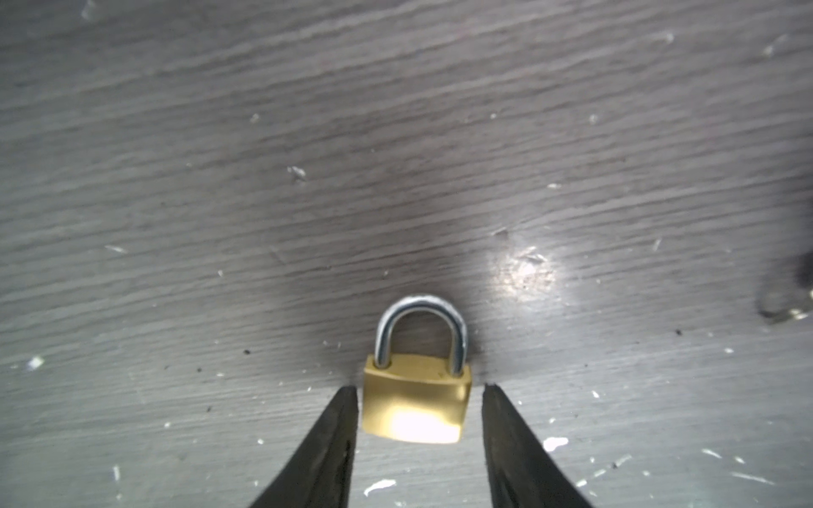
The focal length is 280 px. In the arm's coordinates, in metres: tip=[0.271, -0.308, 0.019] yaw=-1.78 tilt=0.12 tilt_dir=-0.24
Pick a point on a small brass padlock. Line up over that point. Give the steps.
Small brass padlock: at (416, 405)
Going straight down, the gripper lands at: (414, 406)
Gap right in the picture ≈ 0.001 m
Gap up in the picture ≈ 0.002 m
Picture right, in the arm's axes = (cos(yaw), sin(yaw)) = (cos(-1.78), sin(-1.78)) = (-0.208, -0.978)
Picture up, in the arm's axes = (-sin(yaw), cos(yaw)) = (0.978, -0.208)
Move = gap right × picture right + gap up × picture up = 0.001 × (-0.208, -0.978) + 0.002 × (0.978, -0.208) = (0.002, -0.001) m
New position = tip + move = (0.271, -0.308) + (0.002, -0.001) = (0.273, -0.309) m
Distance to move = √(0.002² + (-0.001)²) = 0.002 m
Lined up already (within 0.02 m)? 0.002 < 0.02, so yes
